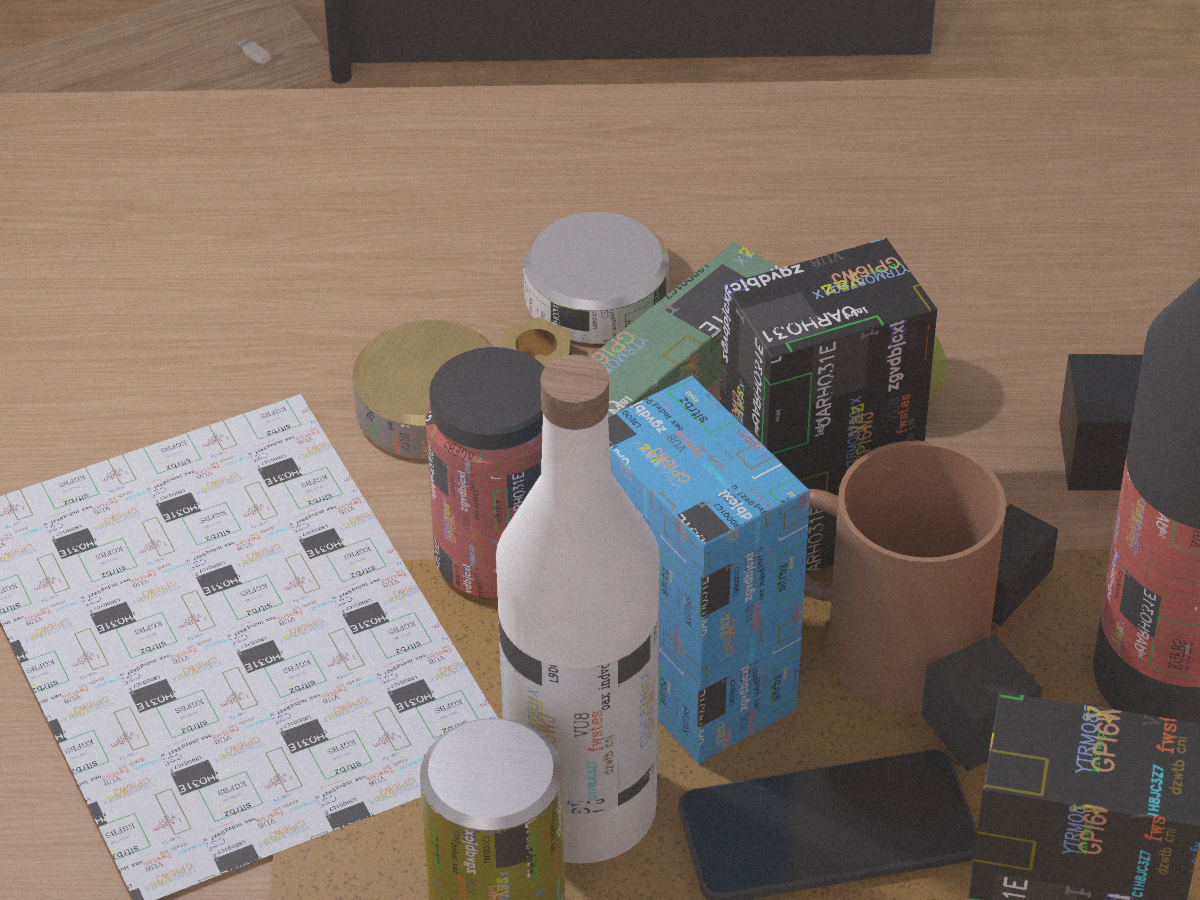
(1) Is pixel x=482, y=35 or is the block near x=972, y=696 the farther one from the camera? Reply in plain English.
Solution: My answer is pixel x=482, y=35.
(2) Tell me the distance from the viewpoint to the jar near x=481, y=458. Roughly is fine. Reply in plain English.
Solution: I'd say 1.6 metres.
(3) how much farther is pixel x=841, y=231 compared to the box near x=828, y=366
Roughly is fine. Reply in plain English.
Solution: The gap is 0.3 metres.
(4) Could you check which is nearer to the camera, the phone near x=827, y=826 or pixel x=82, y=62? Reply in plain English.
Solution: The phone near x=827, y=826, I think.
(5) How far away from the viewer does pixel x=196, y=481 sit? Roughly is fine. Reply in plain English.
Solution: Somewhere near 1.8 metres.
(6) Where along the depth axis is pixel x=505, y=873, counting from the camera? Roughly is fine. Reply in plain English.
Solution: About 1.5 metres.
